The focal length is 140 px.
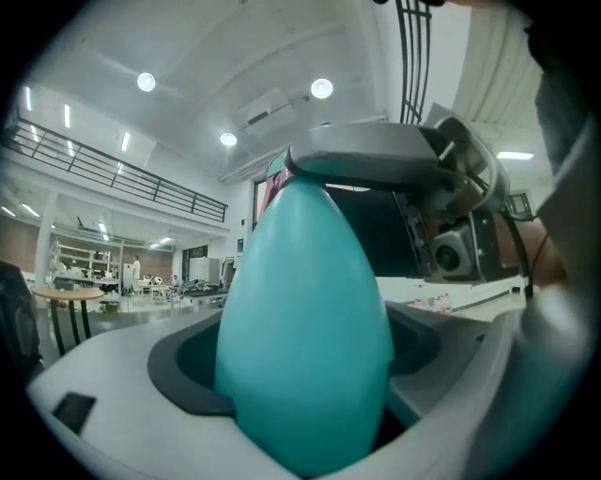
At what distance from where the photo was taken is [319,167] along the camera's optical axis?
0.237ft

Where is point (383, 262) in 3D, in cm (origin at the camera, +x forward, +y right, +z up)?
(9.7, 6.2, -1.9)

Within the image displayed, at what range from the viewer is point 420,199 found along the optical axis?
73mm

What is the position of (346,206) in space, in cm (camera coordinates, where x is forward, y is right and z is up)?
(10.5, 3.4, 2.4)

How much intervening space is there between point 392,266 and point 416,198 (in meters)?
0.052

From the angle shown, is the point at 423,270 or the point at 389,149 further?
the point at 423,270

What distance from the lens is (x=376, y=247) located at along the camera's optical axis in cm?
9.9

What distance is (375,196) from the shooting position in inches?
3.82

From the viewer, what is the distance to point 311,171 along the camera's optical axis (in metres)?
0.077

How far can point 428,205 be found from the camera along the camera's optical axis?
0.067 meters

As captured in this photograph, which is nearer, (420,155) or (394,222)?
(420,155)

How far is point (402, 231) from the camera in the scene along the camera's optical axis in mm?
90

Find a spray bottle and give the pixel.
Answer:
(304, 328)

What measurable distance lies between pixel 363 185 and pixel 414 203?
38 millimetres

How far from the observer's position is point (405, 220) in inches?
3.41

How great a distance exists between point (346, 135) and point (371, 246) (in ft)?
0.249
